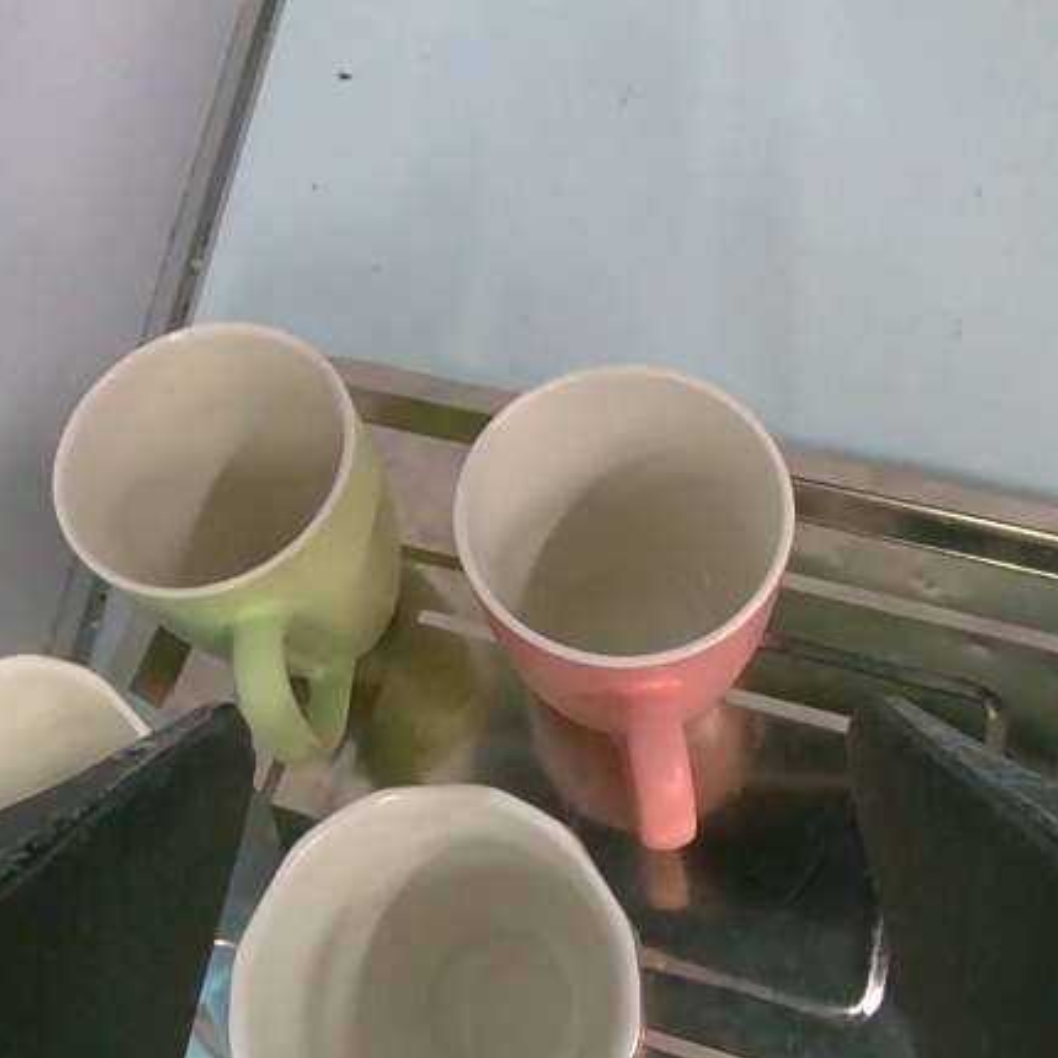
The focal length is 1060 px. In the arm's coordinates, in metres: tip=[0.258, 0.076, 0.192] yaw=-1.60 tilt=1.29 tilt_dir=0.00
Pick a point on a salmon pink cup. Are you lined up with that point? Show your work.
Salmon pink cup: at (623, 493)
Spot straight below the gripper: (622, 904)
Gap right in the picture: about 0.007 m
Gap up in the picture: about 0.114 m
Picture right, in the arm's axes = (cos(yaw), sin(yaw)) = (cos(-1.60), sin(-1.60)) = (-0.029, -1.000)
Picture up, in the arm's axes = (-sin(yaw), cos(yaw)) = (1.000, -0.029)
Move = gap right * picture right + gap up * picture up = 0.007 * (-0.029, -1.000) + 0.114 * (1.000, -0.029) = (0.114, -0.010) m
Goal = tip + move = (0.258, 0.076) + (0.114, -0.010) = (0.372, 0.066) m
Distance to move = sqrt(0.114^2 + (-0.010)^2) = 0.114 m
Lined up (within 0.02 m)? 0.114 >= 0.02, so no
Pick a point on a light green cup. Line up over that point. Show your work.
Light green cup: at (225, 515)
Spot straight below the gripper: (622, 904)
Gap right in the picture: about -0.123 m
Gap up in the picture: about 0.119 m
Picture right, in the arm's axes = (cos(yaw), sin(yaw)) = (cos(-1.60), sin(-1.60)) = (-0.029, -1.000)
Picture up, in the arm's axes = (-sin(yaw), cos(yaw)) = (1.000, -0.029)
Move = gap right * picture right + gap up * picture up = -0.123 * (-0.029, -1.000) + 0.119 * (1.000, -0.029) = (0.123, 0.120) m
Goal = tip + move = (0.258, 0.076) + (0.123, 0.120) = (0.381, 0.196) m
Distance to move = sqrt(0.123^2 + 0.120^2) = 0.172 m
Lined up already (within 0.02 m)? 0.172 >= 0.02, so no
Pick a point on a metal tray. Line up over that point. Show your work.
Metal tray: at (987, 604)
Spot straight below the gripper: (622, 904)
Gap right in the picture: about 0.122 m
Gap up in the picture: about 0.093 m
Picture right, in the arm's axes = (cos(yaw), sin(yaw)) = (cos(-1.60), sin(-1.60)) = (-0.029, -1.000)
Picture up, in the arm's axes = (-sin(yaw), cos(yaw)) = (1.000, -0.029)
Move = gap right * picture right + gap up * picture up = 0.122 * (-0.029, -1.000) + 0.093 * (1.000, -0.029) = (0.089, -0.125) m
Goal = tip + move = (0.258, 0.076) + (0.089, -0.125) = (0.347, -0.049) m
Distance to move = sqrt(0.089^2 + (-0.125)^2) = 0.153 m
Lined up already (within 0.02 m)? 0.153 >= 0.02, so no
